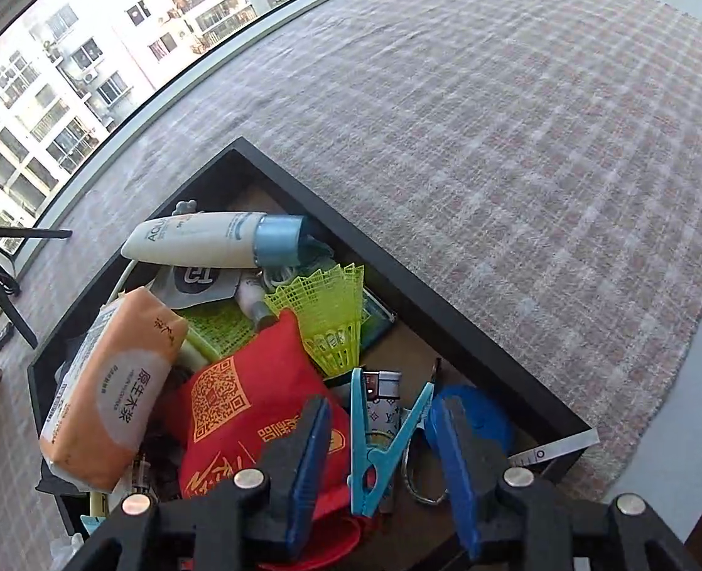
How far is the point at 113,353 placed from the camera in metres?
0.168

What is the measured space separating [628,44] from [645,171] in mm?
257

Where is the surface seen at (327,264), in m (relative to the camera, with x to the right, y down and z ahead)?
(-0.016, -0.014, 0.266)

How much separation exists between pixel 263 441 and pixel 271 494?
0.083m

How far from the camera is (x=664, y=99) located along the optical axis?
0.271 meters

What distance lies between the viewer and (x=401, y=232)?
278mm

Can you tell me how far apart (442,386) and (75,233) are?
519 millimetres

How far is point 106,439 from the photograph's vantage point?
151mm

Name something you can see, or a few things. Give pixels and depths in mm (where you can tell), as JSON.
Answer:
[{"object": "tray", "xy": [382, 264], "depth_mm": 213}, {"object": "blue clothespin", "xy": [382, 446]}]

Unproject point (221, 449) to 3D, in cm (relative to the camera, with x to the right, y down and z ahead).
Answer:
(-5.7, 6.9, 14.9)

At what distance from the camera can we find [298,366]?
0.561 ft

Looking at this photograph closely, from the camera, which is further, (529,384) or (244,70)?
(244,70)

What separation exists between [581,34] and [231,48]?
1.722 ft

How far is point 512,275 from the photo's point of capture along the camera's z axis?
0.778 ft

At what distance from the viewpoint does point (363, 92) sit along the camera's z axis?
0.379 m

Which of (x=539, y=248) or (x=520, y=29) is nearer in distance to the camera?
(x=539, y=248)

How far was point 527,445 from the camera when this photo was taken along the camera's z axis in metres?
0.176

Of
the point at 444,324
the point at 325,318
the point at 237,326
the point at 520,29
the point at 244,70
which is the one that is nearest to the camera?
the point at 444,324
